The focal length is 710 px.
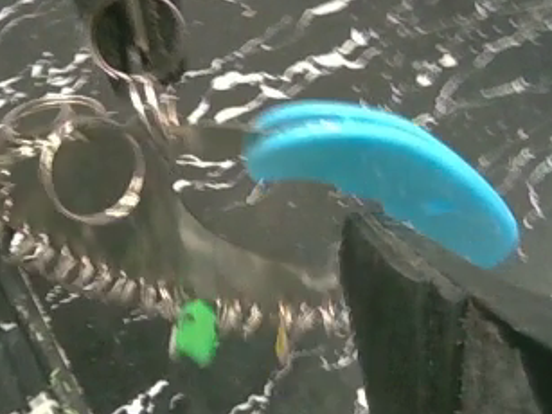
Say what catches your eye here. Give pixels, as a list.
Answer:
- keyring [135, 65]
- green key [193, 332]

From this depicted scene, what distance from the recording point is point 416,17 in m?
0.490

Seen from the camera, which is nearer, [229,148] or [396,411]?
[396,411]

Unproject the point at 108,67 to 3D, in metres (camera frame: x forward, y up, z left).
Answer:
(0.132, 0.027, 0.032)

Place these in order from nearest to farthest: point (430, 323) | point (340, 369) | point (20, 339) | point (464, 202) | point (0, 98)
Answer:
point (430, 323), point (464, 202), point (340, 369), point (20, 339), point (0, 98)

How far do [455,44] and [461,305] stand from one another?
1.339ft

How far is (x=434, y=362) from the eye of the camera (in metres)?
0.104

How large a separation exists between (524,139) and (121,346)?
0.867ft

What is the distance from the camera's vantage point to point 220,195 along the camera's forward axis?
17.57 inches

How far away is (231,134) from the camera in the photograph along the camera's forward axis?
0.464 meters

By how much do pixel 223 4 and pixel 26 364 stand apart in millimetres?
291

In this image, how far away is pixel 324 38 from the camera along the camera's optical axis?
493mm

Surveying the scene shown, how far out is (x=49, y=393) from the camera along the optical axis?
40.4 cm

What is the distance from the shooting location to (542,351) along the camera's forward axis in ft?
0.251

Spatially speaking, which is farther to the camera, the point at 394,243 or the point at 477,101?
the point at 477,101

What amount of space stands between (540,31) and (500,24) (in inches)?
0.96

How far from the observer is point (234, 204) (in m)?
0.442

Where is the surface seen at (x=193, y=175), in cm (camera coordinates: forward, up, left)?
(45.6, 2.1, 5.4)
